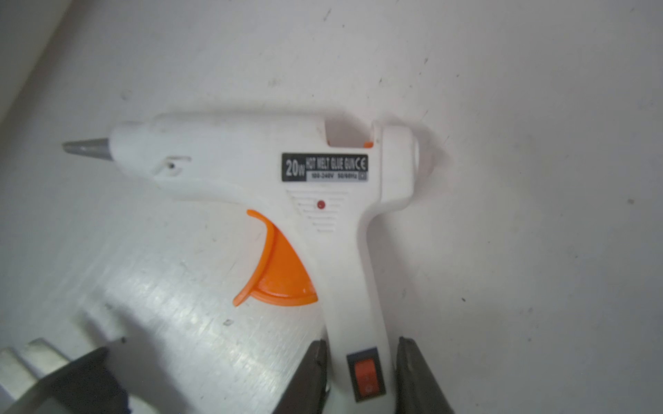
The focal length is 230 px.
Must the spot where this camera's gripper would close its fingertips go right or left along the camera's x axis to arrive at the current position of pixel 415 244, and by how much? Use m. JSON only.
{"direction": "right", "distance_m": 0.028}

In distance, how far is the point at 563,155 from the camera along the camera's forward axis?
10.4 centimetres

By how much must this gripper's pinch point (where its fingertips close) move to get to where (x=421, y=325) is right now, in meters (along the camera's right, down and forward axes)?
(0.031, -0.005, 0.006)

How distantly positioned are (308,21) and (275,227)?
3.14 inches

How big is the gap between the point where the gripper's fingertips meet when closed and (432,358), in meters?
0.04

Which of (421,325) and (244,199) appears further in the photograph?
(421,325)

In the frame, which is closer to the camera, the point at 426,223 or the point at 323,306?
the point at 323,306

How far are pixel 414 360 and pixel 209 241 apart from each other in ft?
0.27

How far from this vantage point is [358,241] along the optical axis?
0.08 metres

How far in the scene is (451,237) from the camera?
0.10 m

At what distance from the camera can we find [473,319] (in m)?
0.10

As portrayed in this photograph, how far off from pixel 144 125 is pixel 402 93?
0.312 ft

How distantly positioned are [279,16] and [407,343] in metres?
0.12

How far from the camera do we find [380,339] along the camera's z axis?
7.4 centimetres

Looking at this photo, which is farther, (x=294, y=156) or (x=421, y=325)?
(x=421, y=325)

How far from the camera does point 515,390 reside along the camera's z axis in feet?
0.34

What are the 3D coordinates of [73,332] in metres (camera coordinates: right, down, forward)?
(-0.099, 0.042, 0.086)

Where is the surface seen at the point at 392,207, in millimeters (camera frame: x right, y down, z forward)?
(19, -1, 81)

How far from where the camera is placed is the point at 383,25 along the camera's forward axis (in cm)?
9.8

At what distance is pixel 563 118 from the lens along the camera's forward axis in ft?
0.34

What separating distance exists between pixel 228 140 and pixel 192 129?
0.01m

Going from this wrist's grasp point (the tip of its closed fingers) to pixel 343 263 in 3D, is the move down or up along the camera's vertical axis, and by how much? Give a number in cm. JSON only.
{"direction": "up", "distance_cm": 3.6}

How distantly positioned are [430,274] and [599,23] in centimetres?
13.6

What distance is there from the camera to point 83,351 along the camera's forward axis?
0.09 meters

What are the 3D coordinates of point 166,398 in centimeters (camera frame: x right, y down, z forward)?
(-6.6, 6.7, 8.9)
